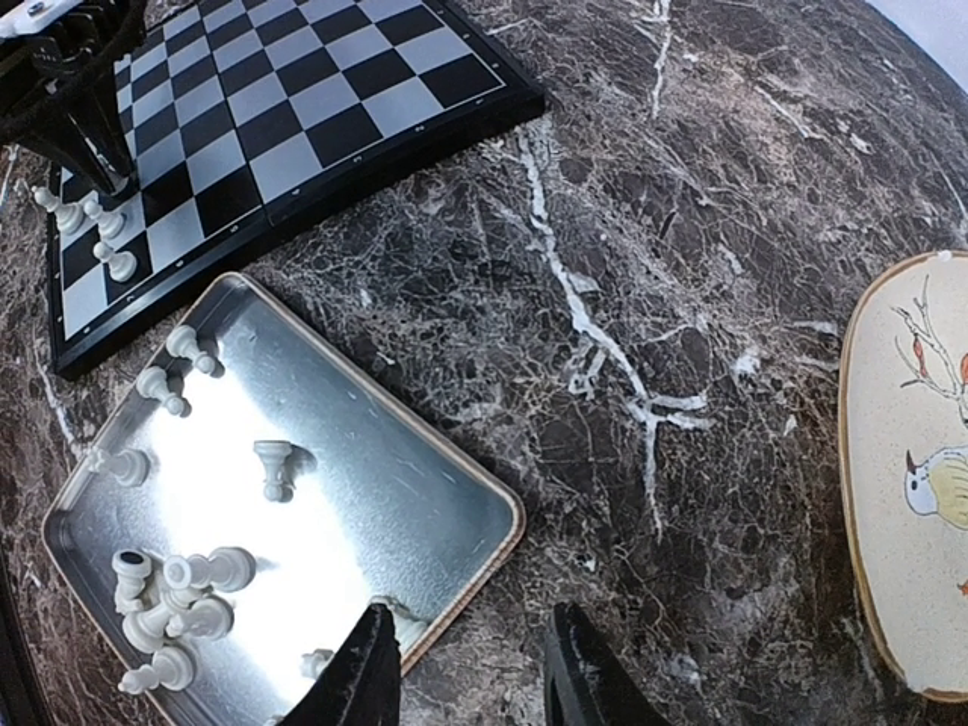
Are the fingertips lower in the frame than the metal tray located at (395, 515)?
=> Yes.
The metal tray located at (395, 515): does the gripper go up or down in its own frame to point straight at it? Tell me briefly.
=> You'd move down.
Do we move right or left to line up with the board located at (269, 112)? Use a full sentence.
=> For alignment with the board located at (269, 112), the direction of travel is left.
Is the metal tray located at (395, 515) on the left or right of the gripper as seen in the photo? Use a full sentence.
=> Horizontally, the metal tray is offset from the gripper to the left.
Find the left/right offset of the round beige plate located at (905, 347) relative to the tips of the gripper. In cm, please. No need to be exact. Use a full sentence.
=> The side offset from the fingertips to the round beige plate works out to 19 cm right.
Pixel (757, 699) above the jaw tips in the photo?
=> No.
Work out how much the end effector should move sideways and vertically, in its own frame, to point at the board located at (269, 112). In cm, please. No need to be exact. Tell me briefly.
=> Move 11 cm left and 10 cm up.
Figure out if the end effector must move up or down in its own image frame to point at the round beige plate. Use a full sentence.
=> In my own camera frame, to point at the round beige plate I have to go up.
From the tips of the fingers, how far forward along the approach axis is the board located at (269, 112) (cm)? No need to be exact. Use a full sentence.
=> The board located at (269, 112) lies ahead of the gripper tips, along the gripper axis, by 21 cm.
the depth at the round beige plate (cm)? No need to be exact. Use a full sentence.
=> Relative to the camera, the round beige plate sits at a depth of 17 cm.
